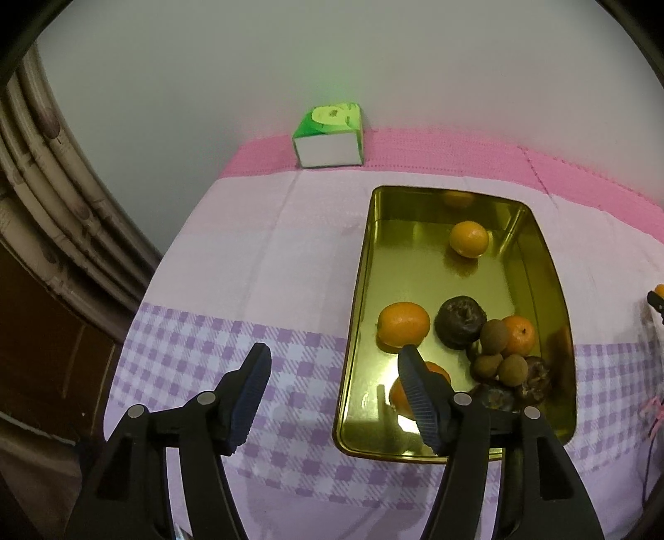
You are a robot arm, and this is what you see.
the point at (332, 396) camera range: 0.186 m
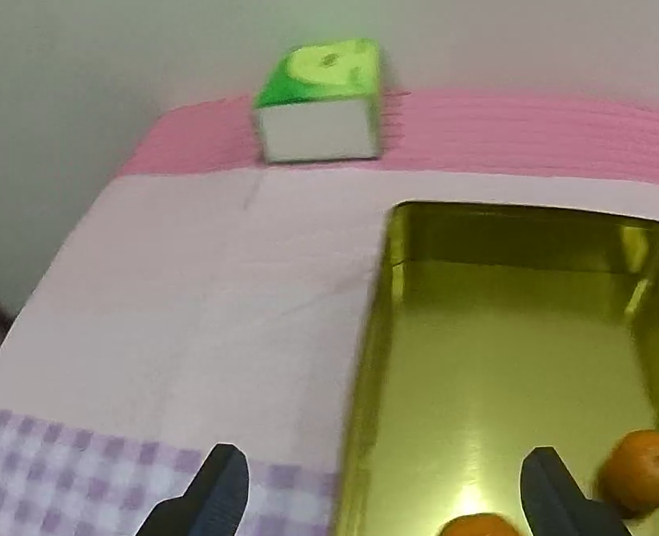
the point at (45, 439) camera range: 0.253 m
